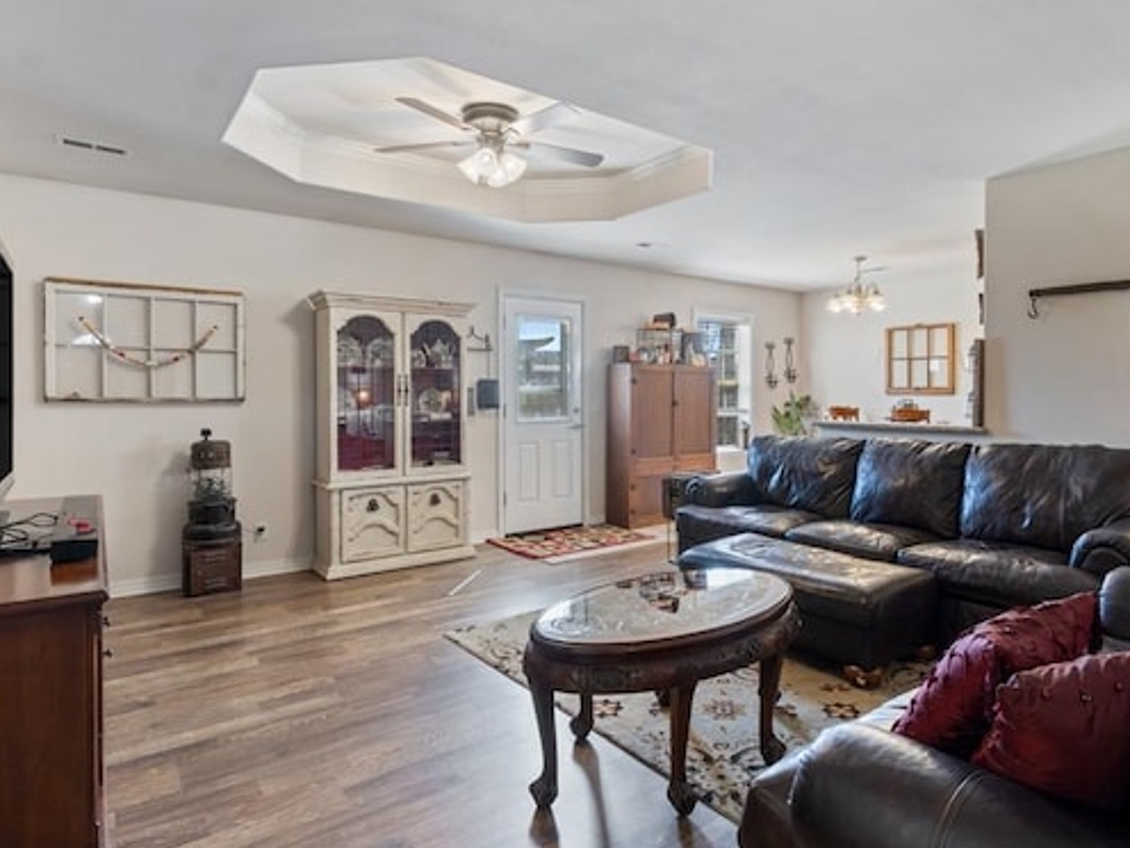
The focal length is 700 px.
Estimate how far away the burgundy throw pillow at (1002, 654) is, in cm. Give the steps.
Edge pixels: (914, 741), (1093, 592)
Real size ~ 41.6 cm
Apparent size = sqrt((1093 - 914)**2 + (741 - 592)**2) = 233 px
Distance from the camera = focal length * real size / apparent size = 700 * 41.6 / 233 = 125.0 cm
